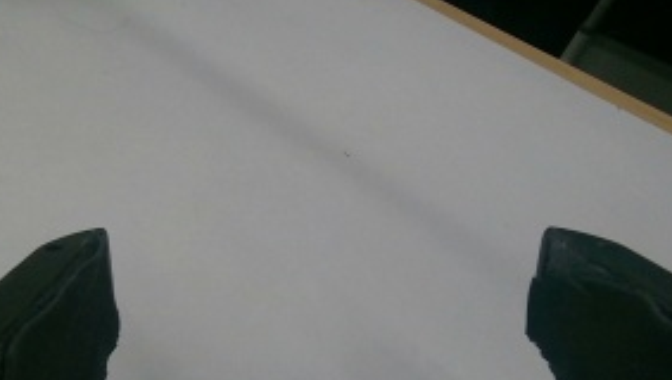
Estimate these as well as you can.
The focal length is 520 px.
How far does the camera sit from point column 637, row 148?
13.9 inches
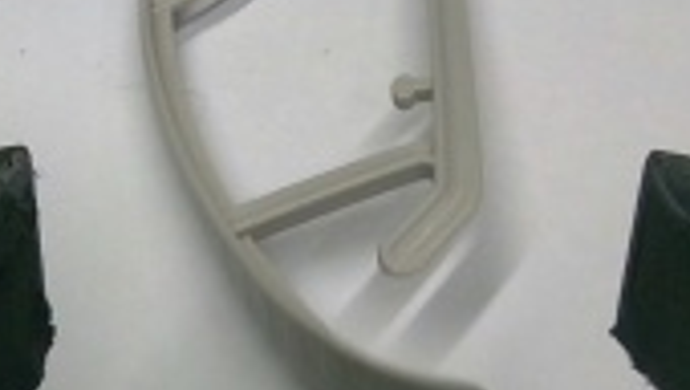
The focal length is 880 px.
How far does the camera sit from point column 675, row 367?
3.8 inches
